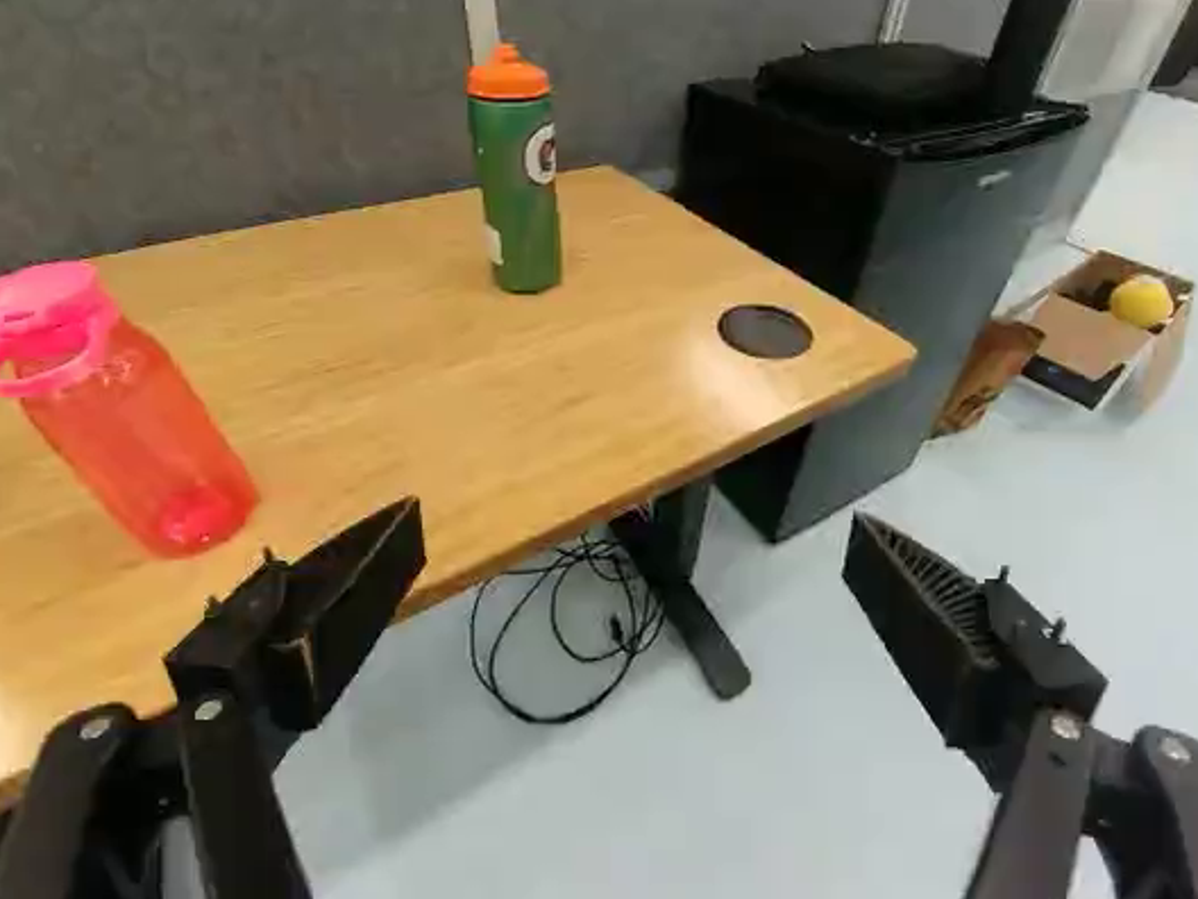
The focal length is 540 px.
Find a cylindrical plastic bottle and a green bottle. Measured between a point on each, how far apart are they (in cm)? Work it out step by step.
Cylindrical plastic bottle: at (100, 387), depth ≈ 25.3 cm
Green bottle: at (509, 91), depth ≈ 45.5 cm
Difference across the image ≈ 29.3 cm
Depth difference = 45.5 − 25.3 = 20.2 cm
Distance = √(difference across the image² + depth difference²) = √(29.3² + 20.2²) = 35.6 cm
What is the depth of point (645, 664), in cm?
97.9
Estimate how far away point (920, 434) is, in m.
1.253
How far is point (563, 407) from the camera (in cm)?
44.8
